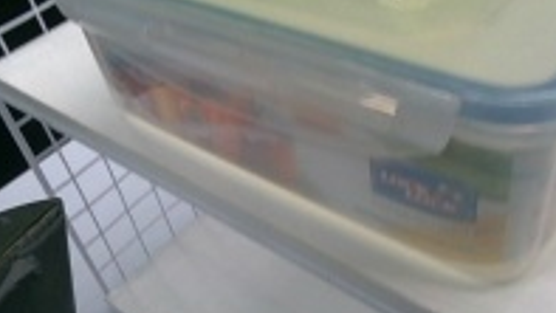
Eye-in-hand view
Depth comparison of pixel [537, 94] and pixel [150, 111]: the farther is pixel [150, 111].
Along the camera's viewing axis, pixel [170, 311] is 41.3 cm out.
Pixel [266, 212] and pixel [554, 193] differ in depth, and the closer of them is pixel [554, 193].
Pixel [376, 164] has a depth from the camera of 16.5 cm.
